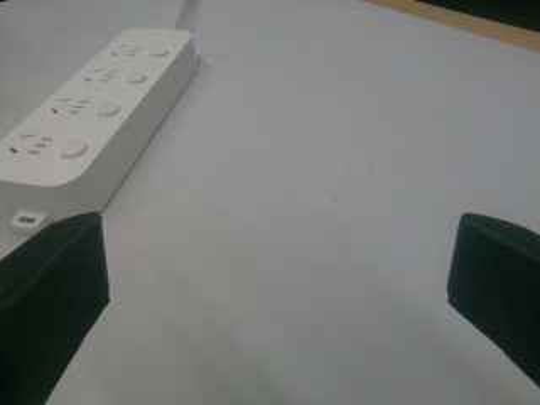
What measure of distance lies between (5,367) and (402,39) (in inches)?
16.23

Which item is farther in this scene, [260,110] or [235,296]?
[260,110]

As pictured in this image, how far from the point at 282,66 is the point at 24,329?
32.2 cm

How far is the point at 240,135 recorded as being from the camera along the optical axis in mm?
266

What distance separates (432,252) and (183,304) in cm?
13.2

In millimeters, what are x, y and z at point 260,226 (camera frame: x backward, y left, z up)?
(-208, 6, -14)

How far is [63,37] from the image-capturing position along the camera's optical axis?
38.5 centimetres

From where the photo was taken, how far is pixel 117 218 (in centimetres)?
20.9

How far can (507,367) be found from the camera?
0.531 feet

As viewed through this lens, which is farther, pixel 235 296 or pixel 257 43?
pixel 257 43

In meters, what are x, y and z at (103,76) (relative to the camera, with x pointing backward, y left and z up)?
(-0.263, 0.124, 0.094)

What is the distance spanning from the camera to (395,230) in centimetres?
21.0

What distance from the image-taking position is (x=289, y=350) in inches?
6.35

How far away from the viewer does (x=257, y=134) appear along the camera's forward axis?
0.268m

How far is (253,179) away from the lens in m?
0.235

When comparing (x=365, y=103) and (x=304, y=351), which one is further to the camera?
(x=365, y=103)

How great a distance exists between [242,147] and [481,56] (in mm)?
253

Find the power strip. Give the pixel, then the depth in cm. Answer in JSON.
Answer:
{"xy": [93, 108], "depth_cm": 23.2}
